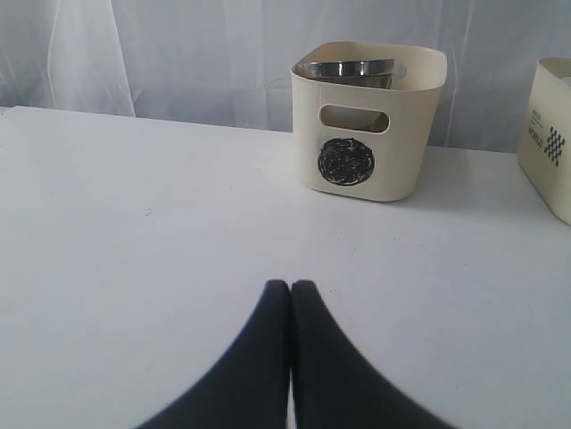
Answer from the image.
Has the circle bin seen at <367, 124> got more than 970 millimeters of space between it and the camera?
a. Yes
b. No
b
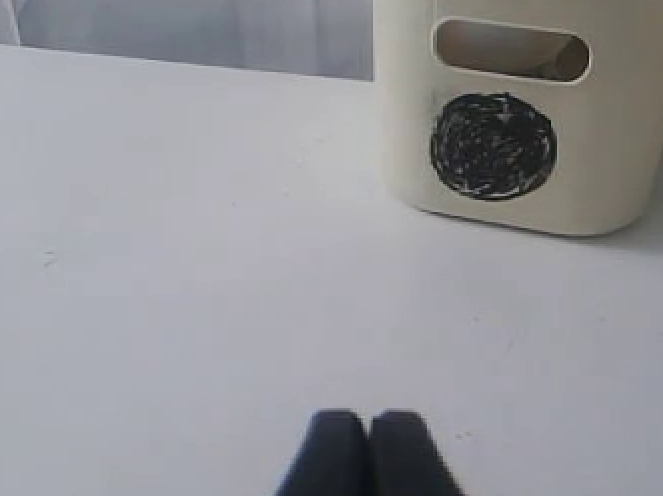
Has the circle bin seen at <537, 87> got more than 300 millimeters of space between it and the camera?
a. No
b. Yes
b
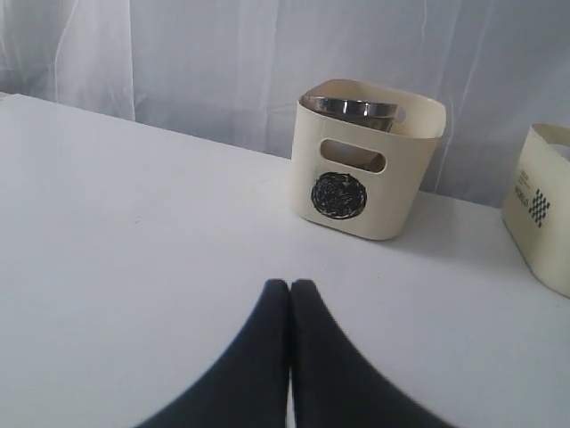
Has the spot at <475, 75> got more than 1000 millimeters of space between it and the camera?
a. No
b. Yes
a
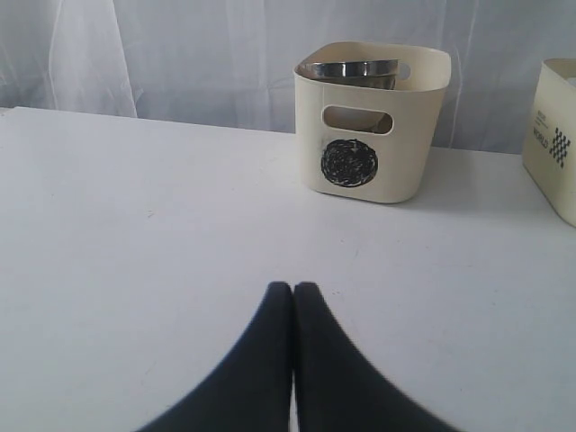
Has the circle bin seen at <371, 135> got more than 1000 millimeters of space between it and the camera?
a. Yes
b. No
b
